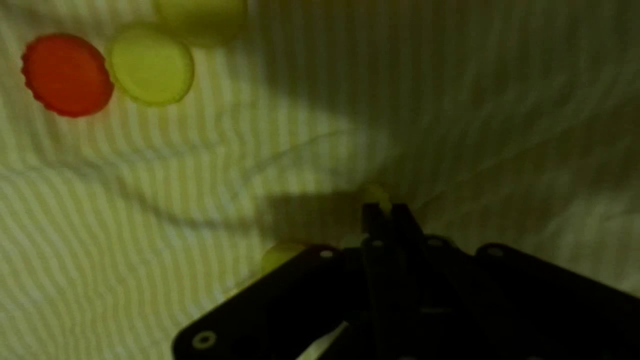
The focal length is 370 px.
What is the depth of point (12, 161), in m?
0.17
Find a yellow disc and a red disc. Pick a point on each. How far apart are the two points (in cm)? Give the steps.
Yellow disc: pixel (150, 60), depth ≈ 14.6 cm
Red disc: pixel (70, 84), depth ≈ 14.9 cm
Difference across the image ≈ 3.5 cm
Depth difference = 14.9 - 14.6 = 0.3 cm
Straight-line distance = √(difference across the image² + depth difference²) = √(3.5² + 0.3²) = 3.5 cm
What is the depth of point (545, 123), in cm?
15.0
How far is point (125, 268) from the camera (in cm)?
19.5
